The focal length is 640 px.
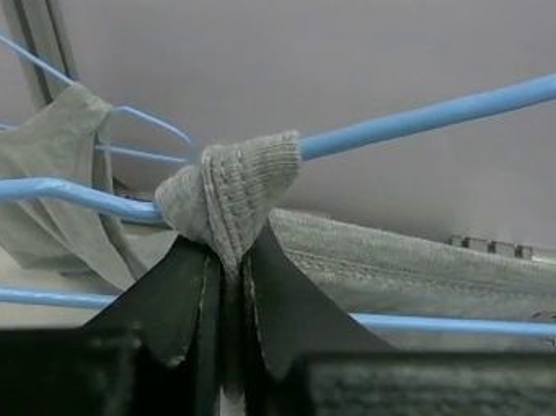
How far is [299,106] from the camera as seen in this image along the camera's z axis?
65.4cm

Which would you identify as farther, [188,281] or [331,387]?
[188,281]

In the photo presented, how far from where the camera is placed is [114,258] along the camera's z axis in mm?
556

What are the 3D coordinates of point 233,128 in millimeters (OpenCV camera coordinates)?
(-49, -88, 694)

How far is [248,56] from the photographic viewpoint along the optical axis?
0.613m

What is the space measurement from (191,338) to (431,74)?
1.823 ft

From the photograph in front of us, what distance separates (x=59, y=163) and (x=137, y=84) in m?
0.229

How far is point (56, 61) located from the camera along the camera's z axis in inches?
23.82

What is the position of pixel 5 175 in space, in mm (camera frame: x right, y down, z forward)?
(-225, -26, 510)

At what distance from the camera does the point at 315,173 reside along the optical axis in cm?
73.3

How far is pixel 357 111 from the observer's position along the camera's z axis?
0.645m

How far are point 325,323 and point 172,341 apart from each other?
0.83 inches

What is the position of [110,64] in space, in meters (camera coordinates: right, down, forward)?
(-0.178, -0.151, 0.650)

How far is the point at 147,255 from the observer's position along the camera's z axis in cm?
56.8

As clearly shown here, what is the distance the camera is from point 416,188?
726 millimetres

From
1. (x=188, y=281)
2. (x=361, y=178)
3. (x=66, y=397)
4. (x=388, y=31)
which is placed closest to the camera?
(x=66, y=397)

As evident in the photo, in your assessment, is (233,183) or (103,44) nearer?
(233,183)

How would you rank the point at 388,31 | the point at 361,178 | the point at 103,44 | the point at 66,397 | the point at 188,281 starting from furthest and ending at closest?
the point at 361,178, the point at 103,44, the point at 388,31, the point at 188,281, the point at 66,397

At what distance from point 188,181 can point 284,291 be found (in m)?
0.029

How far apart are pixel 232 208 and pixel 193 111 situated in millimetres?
589

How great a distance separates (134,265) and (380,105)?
0.926ft

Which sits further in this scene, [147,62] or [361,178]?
[361,178]

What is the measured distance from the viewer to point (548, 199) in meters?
0.705
